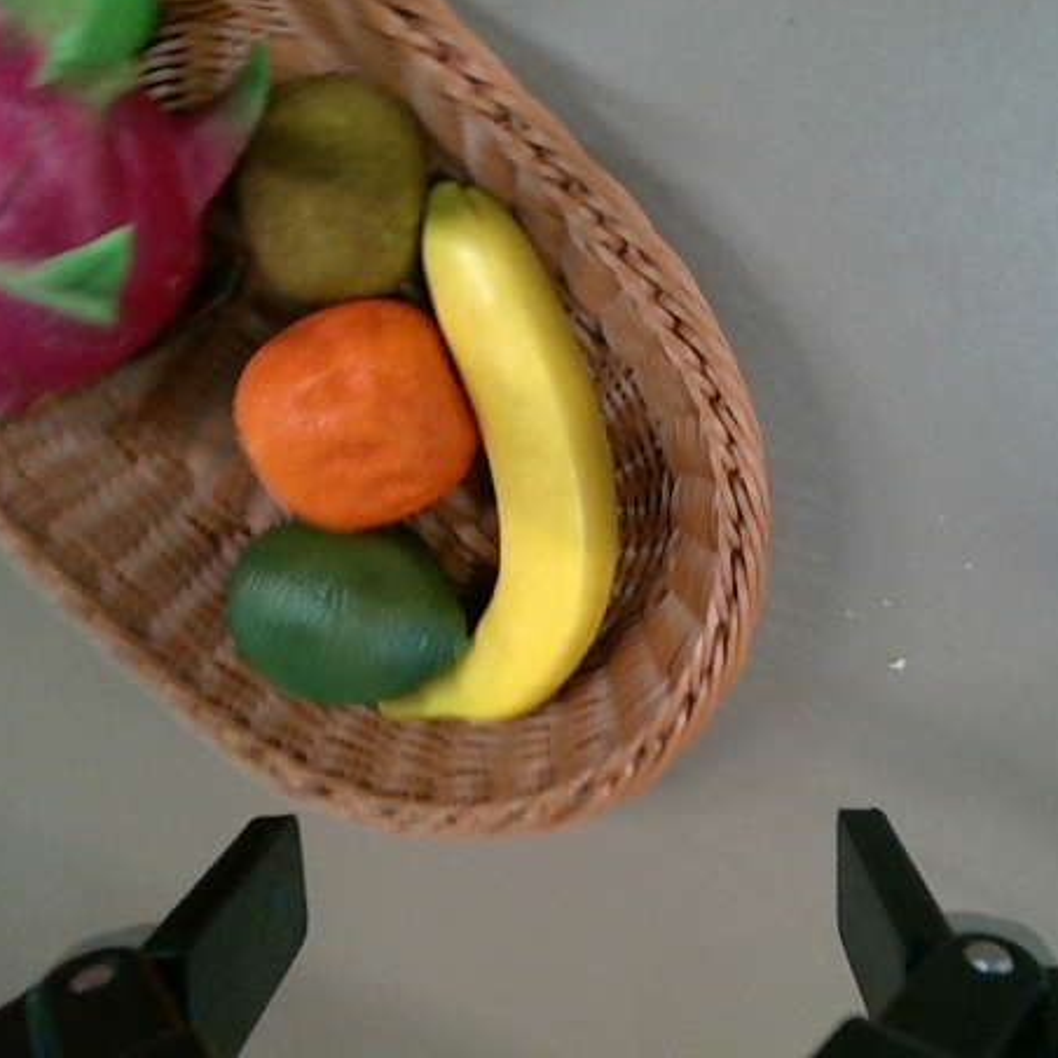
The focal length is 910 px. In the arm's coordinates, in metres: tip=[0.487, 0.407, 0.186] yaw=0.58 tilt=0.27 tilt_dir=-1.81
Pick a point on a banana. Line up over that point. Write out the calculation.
Banana: at (518, 356)
Spot straight below the gripper: (683, 547)
Offset right in the picture ≈ -0.049 m
Offset up in the picture ≈ 0.066 m
Picture right, in the arm's axes = (cos(yaw), sin(yaw)) = (cos(0.58), sin(0.58)) = (0.836, 0.548)
Picture up, in the arm's axes = (-sin(yaw), cos(yaw)) = (-0.548, 0.836)
Move = offset right * picture right + offset up * picture up = -0.049 * (0.836, 0.548) + 0.066 * (-0.548, 0.836) = (-0.077, 0.028) m
New position = tip + move = (0.487, 0.407) + (-0.077, 0.028) = (0.410, 0.435) m
Length of the move = sqrt((-0.077)^2 + 0.028^2) = 0.082 m
Lined up before the move (within 0.02 m)? 0.082 >= 0.02, so no
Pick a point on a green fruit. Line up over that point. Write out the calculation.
Green fruit: at (347, 619)
Spot straight below the gripper: (683, 547)
Offset right in the picture ≈ -0.105 m
Offset up in the picture ≈ -0.018 m
Picture right, in the arm's axes = (cos(yaw), sin(yaw)) = (cos(0.58), sin(0.58)) = (0.836, 0.548)
Picture up, in the arm's axes = (-sin(yaw), cos(yaw)) = (-0.548, 0.836)
Move = offset right * picture right + offset up * picture up = -0.105 * (0.836, 0.548) + (-0.018) * (-0.548, 0.836) = (-0.078, -0.073) m
New position = tip + move = (0.487, 0.407) + (-0.078, -0.073) = (0.409, 0.334) m
Length of the move = sqrt((-0.078)^2 + (-0.073)^2) = 0.107 m
Lined up before the move (within 0.02 m)? 0.107 >= 0.02, so no
